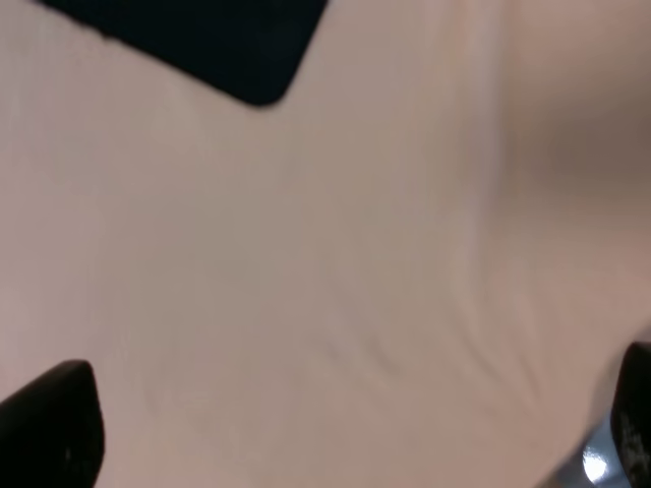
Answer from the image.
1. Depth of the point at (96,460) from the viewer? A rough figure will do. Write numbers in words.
three inches
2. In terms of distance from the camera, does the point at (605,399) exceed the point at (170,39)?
no
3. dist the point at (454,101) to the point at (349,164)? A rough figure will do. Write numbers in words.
three inches
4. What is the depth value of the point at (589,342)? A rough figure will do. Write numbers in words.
fifteen inches
